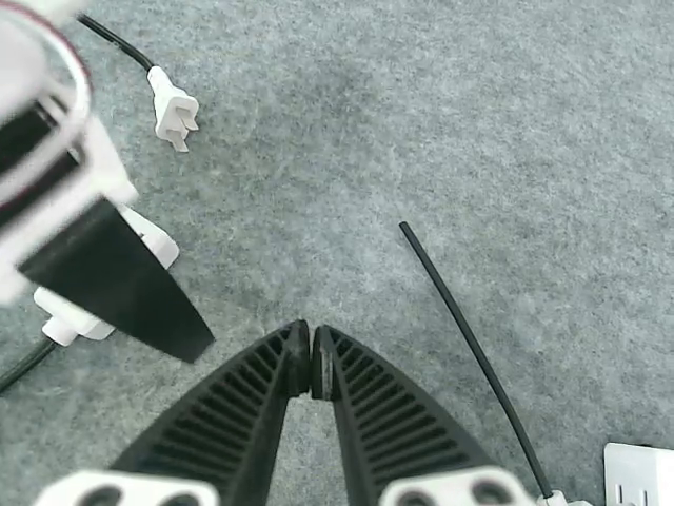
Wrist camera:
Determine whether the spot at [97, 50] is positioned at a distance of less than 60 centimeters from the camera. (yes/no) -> yes
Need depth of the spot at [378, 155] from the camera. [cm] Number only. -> 25.3
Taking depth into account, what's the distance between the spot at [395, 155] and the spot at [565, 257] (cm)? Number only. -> 10.4
